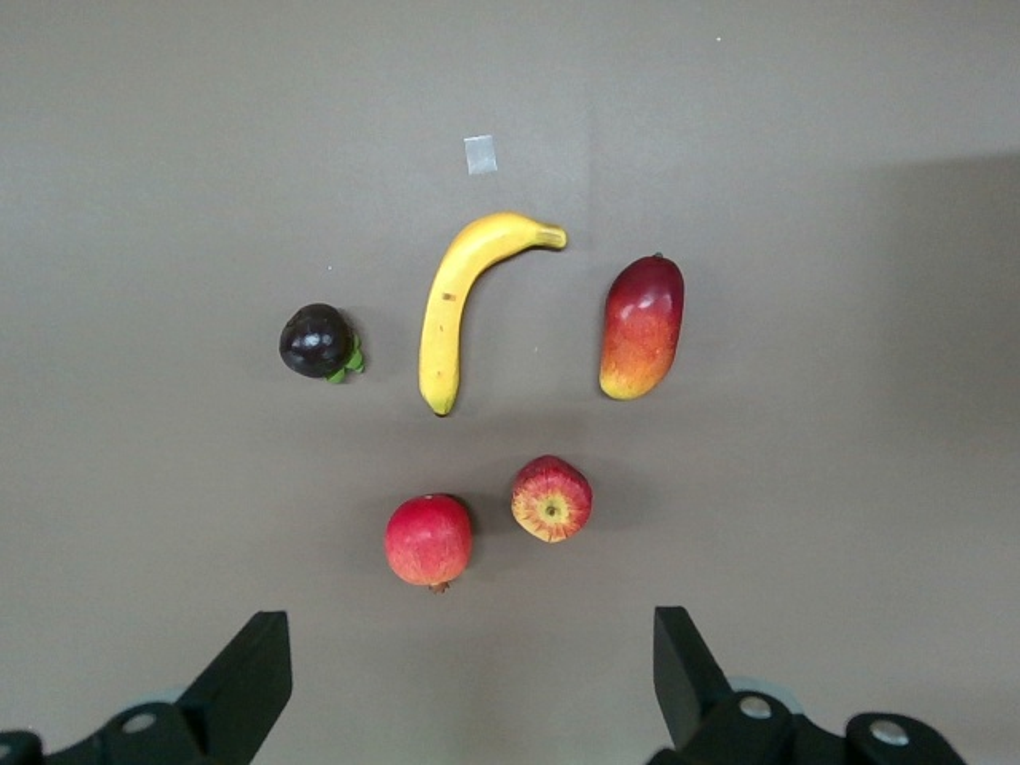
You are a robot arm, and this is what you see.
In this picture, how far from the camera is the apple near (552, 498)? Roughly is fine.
52 cm

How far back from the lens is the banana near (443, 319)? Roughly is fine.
51 cm

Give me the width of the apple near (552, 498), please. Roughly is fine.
7 cm

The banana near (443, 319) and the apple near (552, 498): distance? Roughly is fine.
17 cm

